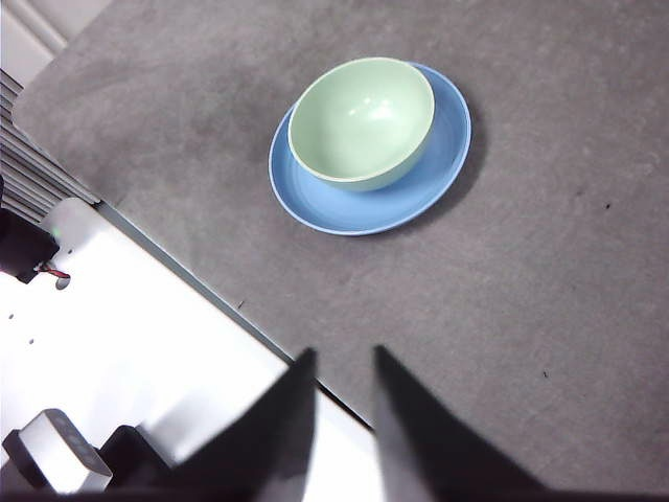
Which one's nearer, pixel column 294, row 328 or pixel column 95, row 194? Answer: Pixel column 294, row 328
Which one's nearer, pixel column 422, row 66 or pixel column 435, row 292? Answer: Pixel column 435, row 292
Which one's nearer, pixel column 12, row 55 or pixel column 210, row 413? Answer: Pixel column 210, row 413
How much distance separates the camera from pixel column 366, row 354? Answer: 395 mm
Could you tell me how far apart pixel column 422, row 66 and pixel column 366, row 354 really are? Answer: 295 mm
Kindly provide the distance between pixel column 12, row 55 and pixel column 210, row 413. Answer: 1329 mm
